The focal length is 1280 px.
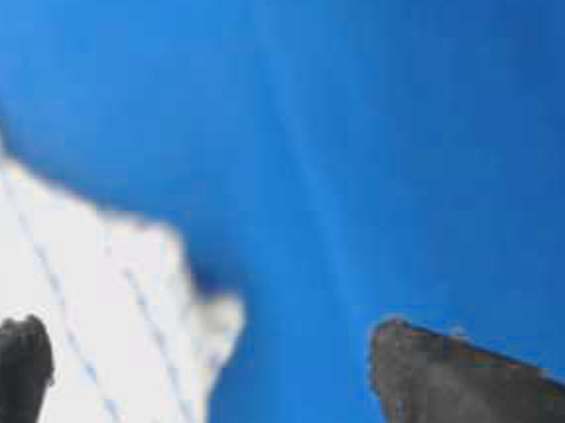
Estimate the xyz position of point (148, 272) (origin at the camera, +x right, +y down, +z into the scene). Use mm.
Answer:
(-47, 22, 451)

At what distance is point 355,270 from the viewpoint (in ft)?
1.70

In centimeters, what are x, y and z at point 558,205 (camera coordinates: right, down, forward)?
(11.8, -0.2, 55.6)

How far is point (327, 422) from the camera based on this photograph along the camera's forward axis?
1.622ft

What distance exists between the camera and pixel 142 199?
0.50 metres

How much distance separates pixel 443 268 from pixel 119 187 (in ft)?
0.45

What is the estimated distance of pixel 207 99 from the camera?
527mm

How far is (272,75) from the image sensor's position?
538mm

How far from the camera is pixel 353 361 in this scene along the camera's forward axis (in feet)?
1.66

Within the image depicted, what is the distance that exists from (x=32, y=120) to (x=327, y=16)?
0.450ft

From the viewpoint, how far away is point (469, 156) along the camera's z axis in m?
0.55

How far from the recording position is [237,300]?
49.5 centimetres

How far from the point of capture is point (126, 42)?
525mm

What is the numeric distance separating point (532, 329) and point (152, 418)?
175 mm

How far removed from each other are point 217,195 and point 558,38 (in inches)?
7.07

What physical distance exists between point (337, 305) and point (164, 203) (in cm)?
8.0

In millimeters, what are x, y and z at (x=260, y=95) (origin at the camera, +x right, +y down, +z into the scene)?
(-9, -48, 534)

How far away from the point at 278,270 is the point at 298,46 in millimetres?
100
